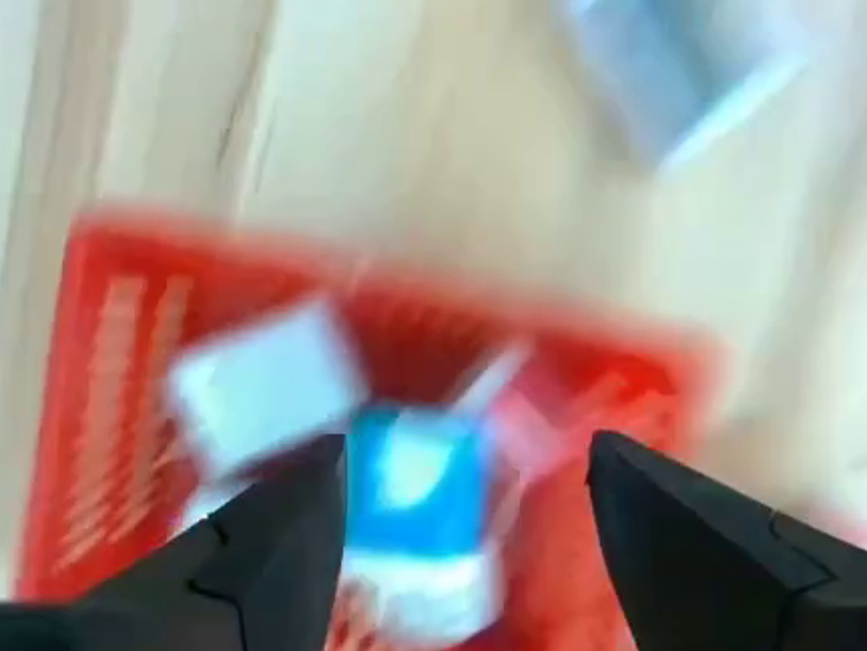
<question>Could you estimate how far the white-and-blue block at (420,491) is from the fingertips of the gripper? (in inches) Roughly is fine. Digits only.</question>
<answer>2</answer>
